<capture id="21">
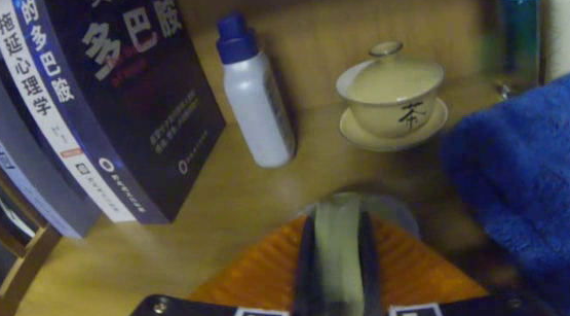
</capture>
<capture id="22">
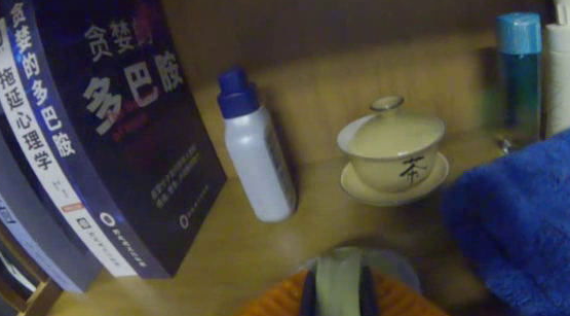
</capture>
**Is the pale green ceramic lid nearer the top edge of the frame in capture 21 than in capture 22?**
Yes

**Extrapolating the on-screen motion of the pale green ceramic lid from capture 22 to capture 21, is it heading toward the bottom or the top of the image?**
The top

